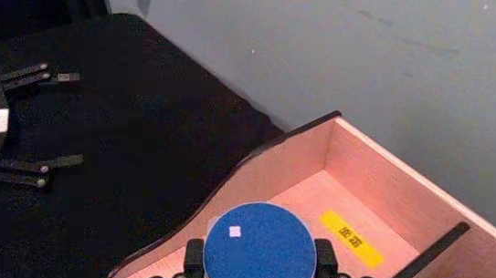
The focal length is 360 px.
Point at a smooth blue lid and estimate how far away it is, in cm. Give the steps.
Position in the image: (258, 256)
Edge pixels: (203, 257), (316, 257)
Size in pixels = 316 - 203 = 113 px
Real size: about 4.6 cm
Distance from the camera = focal length * real size / size in pixels = 360 * 4.6 / 113 = 14.7 cm
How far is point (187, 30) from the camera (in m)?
0.59
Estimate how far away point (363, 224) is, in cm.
25.6
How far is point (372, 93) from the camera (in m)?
0.33
